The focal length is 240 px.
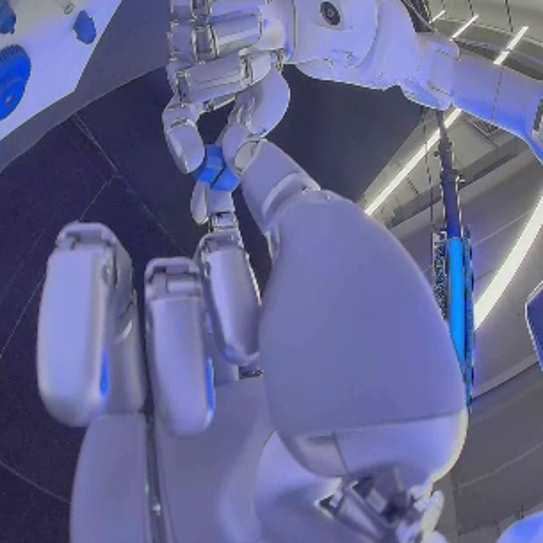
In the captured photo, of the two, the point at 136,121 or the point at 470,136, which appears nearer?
the point at 136,121

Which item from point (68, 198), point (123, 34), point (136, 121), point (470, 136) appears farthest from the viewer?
point (470, 136)

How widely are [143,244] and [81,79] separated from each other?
0.660m

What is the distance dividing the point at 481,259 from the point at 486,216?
426 mm

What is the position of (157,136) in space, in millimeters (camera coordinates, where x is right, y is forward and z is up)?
(-434, 781, 396)

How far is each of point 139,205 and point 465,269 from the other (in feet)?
3.599

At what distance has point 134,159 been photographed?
2.565 ft

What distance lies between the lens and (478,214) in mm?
2161

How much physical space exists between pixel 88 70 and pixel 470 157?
3.838 meters

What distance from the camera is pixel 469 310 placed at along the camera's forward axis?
1.596ft

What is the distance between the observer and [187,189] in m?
0.917

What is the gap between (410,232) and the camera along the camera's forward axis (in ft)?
9.142

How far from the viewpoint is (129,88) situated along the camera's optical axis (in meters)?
0.657

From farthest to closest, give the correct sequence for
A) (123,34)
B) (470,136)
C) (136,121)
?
(470,136)
(136,121)
(123,34)

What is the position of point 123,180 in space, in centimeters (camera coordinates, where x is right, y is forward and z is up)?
(-57.2, 79.1, 26.4)

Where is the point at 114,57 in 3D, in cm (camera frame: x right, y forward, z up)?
(-25.2, 26.5, 25.8)

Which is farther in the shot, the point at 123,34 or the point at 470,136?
the point at 470,136

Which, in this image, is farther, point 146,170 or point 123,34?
point 146,170

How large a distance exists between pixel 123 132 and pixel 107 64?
562 millimetres

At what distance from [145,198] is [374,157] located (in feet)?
3.997

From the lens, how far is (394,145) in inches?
49.36

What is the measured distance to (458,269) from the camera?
0.512m

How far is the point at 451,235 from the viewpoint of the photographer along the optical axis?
52.9cm
